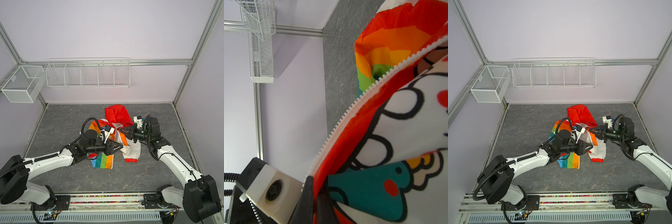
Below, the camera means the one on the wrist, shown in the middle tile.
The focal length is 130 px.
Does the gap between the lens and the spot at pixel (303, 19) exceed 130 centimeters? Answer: No.
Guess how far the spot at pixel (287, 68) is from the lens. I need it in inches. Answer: 28.2 inches.
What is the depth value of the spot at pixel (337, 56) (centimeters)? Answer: 58.2 centimeters.
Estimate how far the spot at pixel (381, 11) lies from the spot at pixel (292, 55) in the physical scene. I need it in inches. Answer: 23.2 inches.
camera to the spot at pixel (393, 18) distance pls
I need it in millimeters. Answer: 259 millimeters.
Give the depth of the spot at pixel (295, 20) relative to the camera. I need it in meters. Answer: 0.660 meters.
